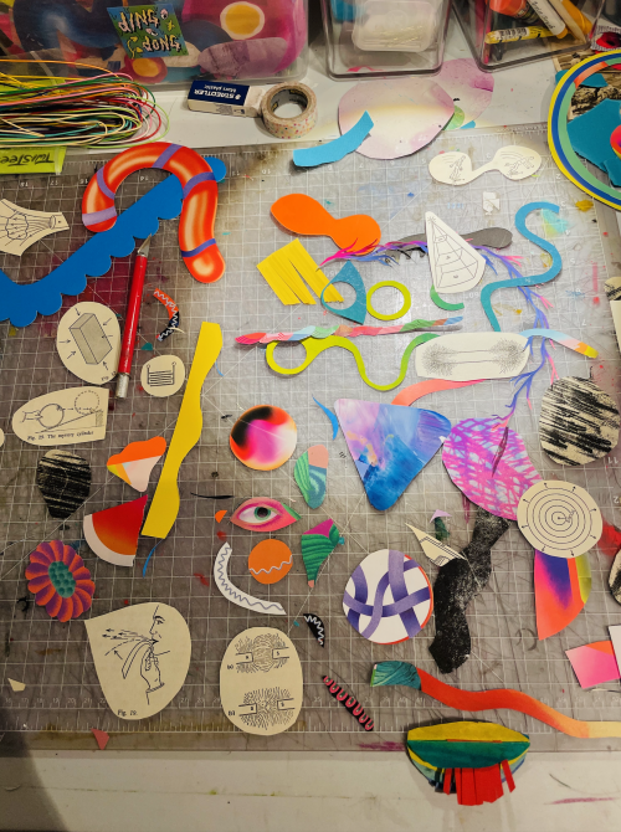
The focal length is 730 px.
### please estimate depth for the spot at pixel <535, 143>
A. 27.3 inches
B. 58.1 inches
A.

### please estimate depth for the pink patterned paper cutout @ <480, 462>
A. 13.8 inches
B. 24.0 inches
B.

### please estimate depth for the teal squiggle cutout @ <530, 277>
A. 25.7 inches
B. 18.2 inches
A.

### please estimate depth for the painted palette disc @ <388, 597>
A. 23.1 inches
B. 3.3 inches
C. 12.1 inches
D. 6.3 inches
A.

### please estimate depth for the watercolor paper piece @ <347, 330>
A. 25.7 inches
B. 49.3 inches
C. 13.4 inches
A.

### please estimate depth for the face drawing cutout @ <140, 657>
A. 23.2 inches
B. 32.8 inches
A.

